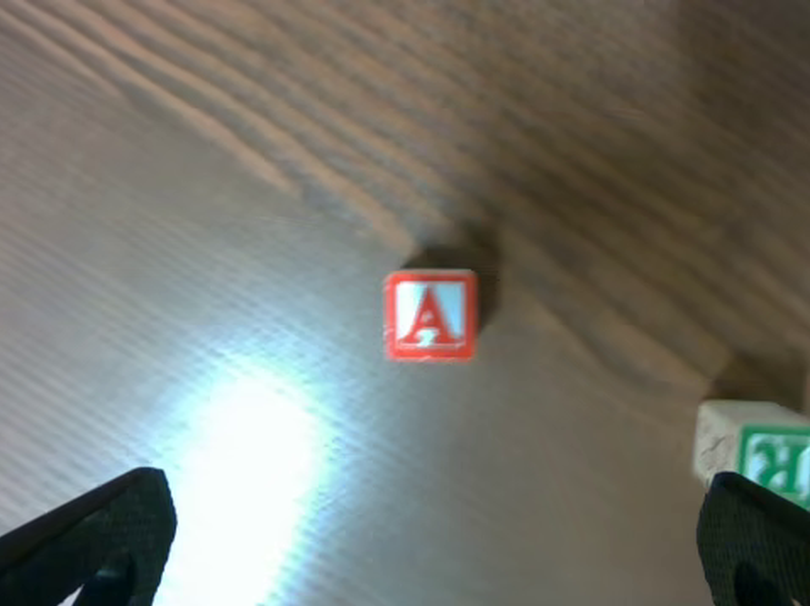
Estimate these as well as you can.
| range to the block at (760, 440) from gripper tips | 14.6 cm |
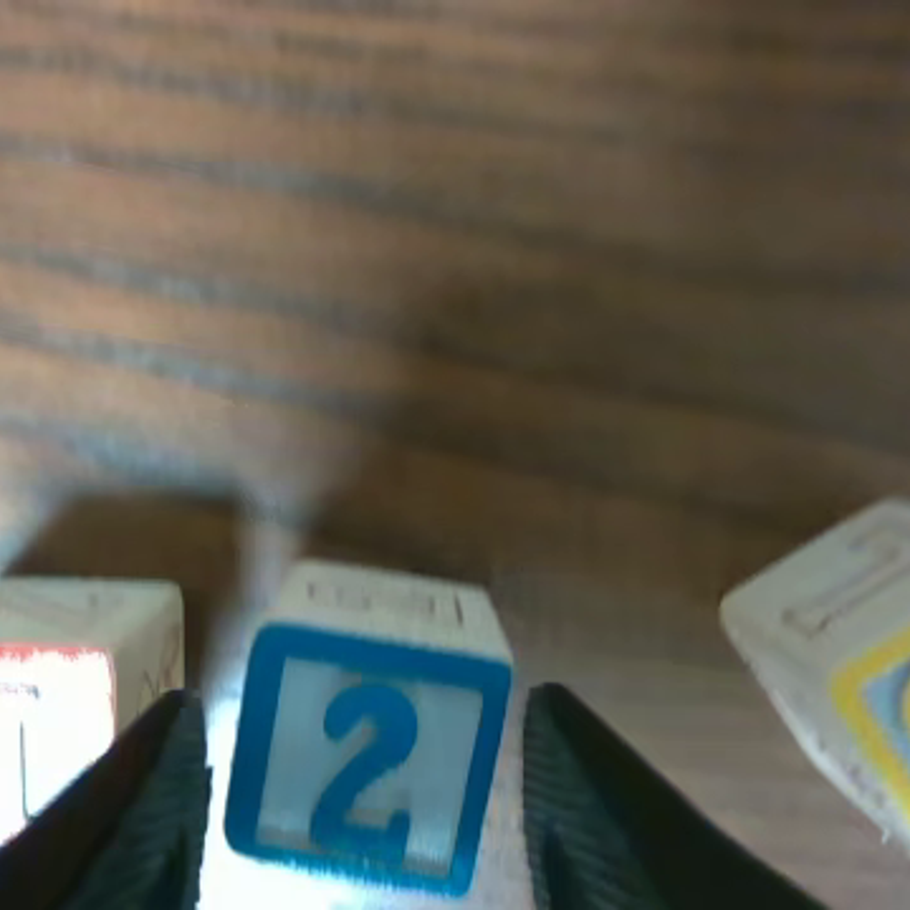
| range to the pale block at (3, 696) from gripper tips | 4.0 cm |
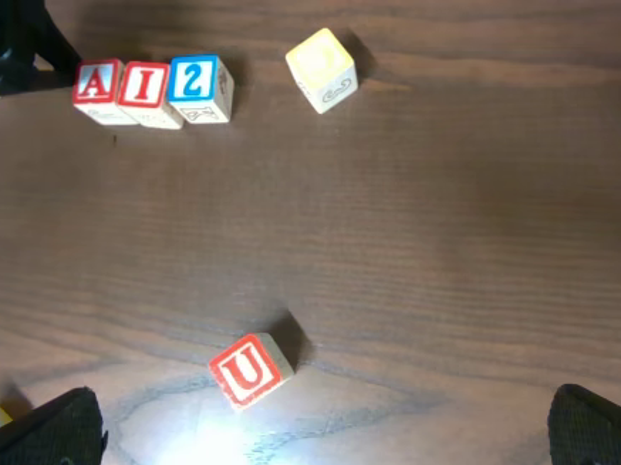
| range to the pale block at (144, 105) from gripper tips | 24.0 cm |
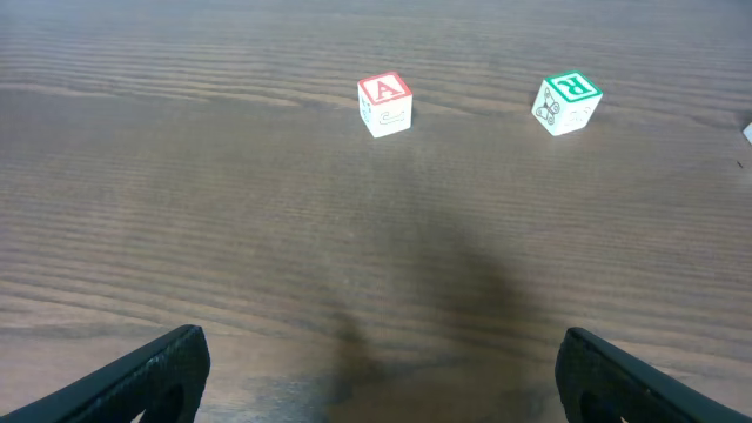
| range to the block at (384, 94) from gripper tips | 19.9 cm |
